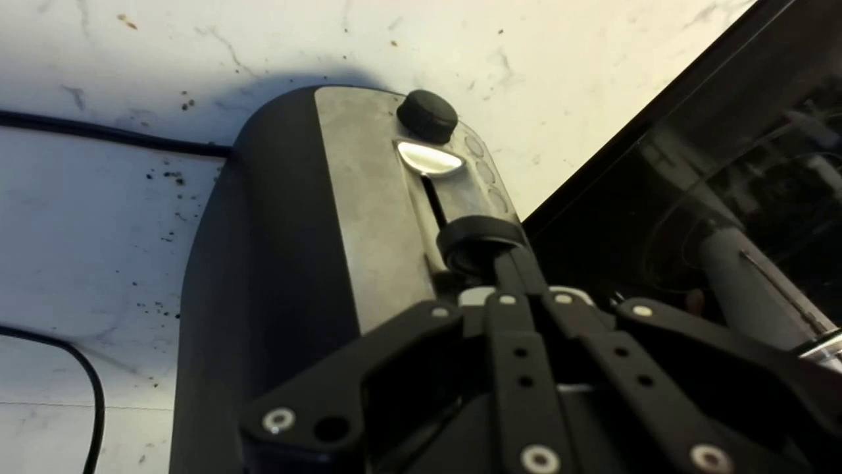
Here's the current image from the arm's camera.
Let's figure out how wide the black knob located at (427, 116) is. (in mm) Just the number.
28
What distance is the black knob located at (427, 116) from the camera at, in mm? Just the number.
224
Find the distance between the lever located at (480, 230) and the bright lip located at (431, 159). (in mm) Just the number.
59
